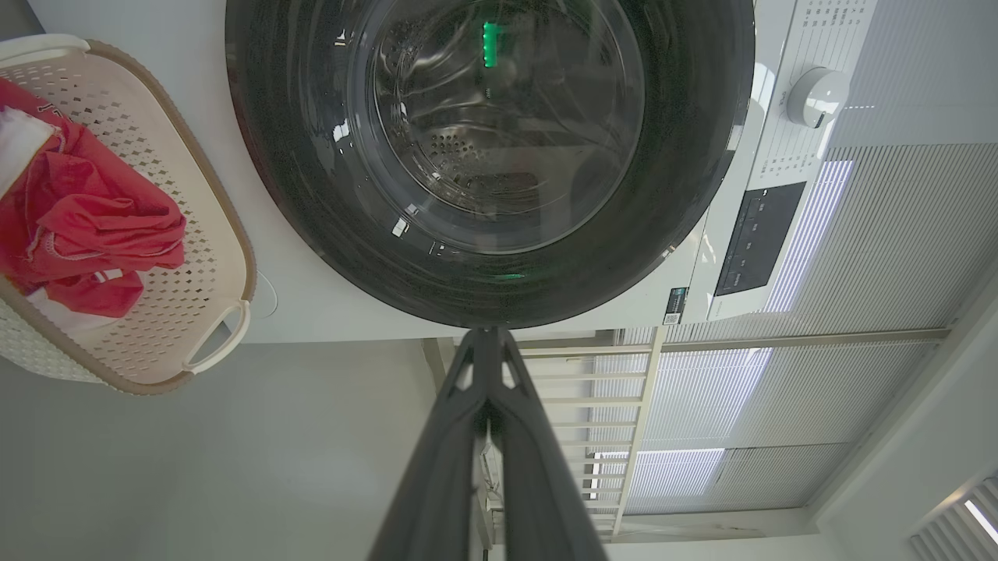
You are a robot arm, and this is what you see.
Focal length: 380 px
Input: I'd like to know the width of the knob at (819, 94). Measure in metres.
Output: 0.06
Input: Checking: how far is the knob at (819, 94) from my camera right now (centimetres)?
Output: 39
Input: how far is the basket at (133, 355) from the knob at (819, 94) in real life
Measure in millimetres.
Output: 790
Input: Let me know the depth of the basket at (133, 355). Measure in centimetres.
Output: 40
